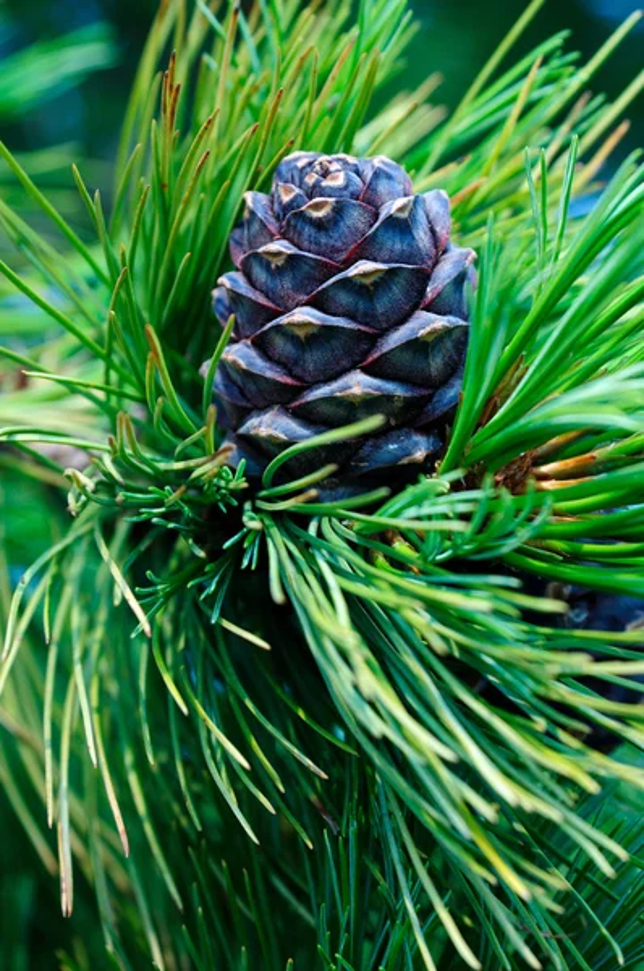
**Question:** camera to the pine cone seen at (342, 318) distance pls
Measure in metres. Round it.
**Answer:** 0.30 metres

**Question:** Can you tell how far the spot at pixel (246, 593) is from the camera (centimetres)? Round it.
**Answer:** 34 centimetres

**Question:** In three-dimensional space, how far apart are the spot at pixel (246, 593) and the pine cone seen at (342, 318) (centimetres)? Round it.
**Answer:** 7 centimetres

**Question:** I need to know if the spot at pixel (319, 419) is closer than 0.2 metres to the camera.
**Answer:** nope

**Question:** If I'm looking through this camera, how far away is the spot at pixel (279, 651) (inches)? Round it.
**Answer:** 14 inches

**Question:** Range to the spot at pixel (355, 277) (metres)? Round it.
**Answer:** 0.30 metres

